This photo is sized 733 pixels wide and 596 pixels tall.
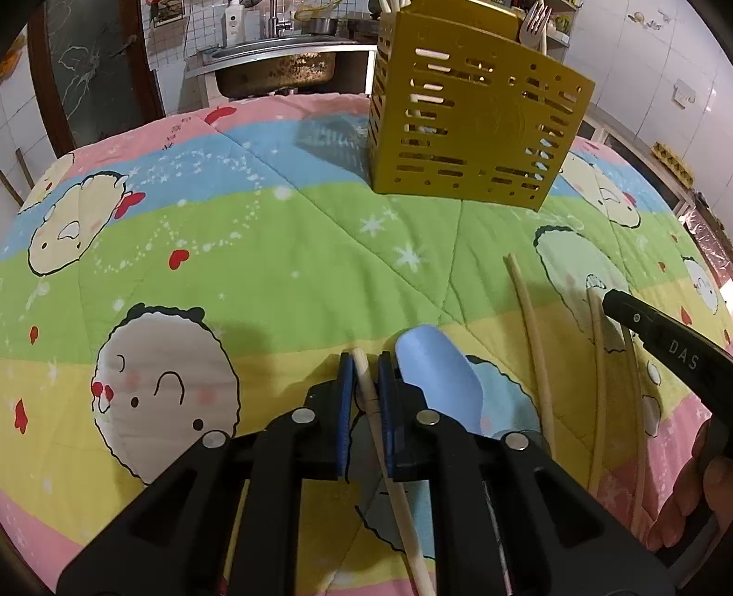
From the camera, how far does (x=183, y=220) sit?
165mm

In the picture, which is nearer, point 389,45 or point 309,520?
point 309,520

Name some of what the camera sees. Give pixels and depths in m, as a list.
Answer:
- quilt (271,237): 0.163 m
- blue spoon (434,372): 0.117 m

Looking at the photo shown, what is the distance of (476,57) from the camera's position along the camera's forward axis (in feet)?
0.376

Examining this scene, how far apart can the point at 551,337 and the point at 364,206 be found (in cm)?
14.4

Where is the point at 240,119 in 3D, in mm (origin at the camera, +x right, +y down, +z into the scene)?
(-134, -189, 244)

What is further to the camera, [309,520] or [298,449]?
[309,520]

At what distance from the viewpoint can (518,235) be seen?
0.605 feet

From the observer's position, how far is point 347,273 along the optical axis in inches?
6.12

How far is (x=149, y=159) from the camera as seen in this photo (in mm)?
209

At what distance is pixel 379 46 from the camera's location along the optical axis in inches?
5.82

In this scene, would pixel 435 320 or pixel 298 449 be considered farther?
pixel 435 320

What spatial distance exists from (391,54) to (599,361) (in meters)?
0.222

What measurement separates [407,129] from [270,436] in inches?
7.00

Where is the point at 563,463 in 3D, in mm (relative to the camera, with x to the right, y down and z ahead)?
(101, 86, 104)

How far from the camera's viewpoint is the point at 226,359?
0.123 m

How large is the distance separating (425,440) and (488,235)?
15.3cm

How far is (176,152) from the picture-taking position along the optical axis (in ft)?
0.698
